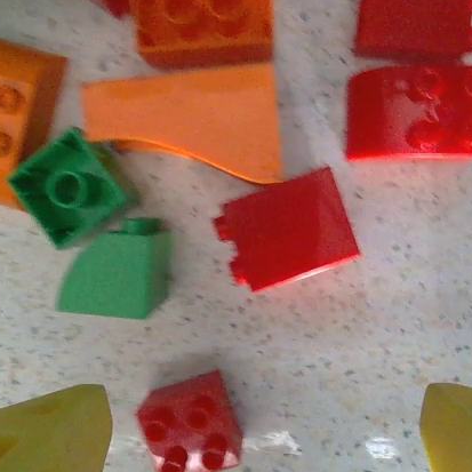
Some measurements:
Picture this frame reflected across its horizontal center line. On which side of the green lego at pixel (71, 184), right or left, does the red lego brick at pixel (290, 230) land?
A: right
B: left
Answer: A: right
From the camera's view, would pushing the red lego brick at pixel (290, 230) on its right side make it slide toward the green lego at pixel (71, 184)?
A: no
B: yes
Answer: B: yes
